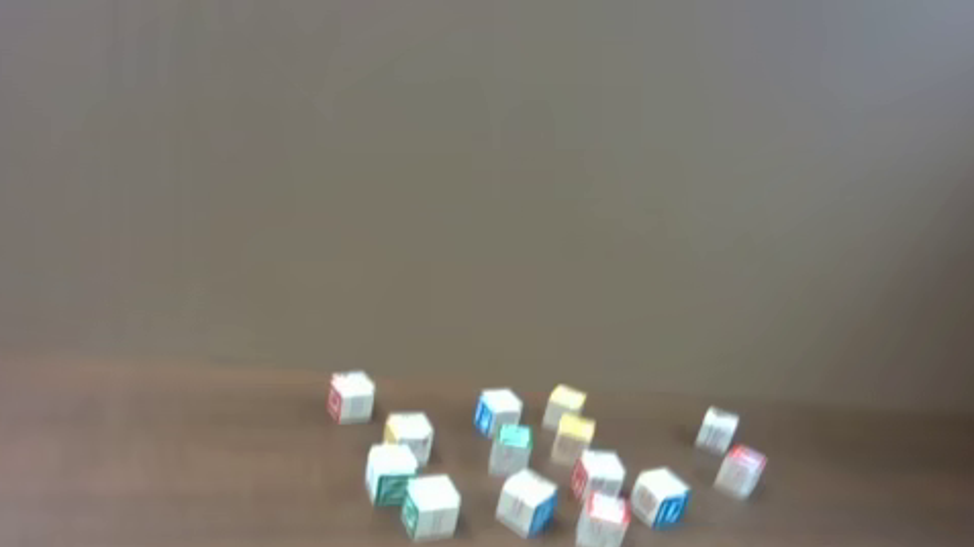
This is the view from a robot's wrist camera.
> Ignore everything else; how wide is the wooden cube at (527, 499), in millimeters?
About 39 millimeters
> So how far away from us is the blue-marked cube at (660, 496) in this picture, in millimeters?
About 511 millimeters
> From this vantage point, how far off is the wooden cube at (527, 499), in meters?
About 0.471 meters
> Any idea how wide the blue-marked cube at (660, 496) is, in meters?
About 0.044 meters
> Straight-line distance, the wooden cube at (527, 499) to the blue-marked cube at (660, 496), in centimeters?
About 11.3 centimeters
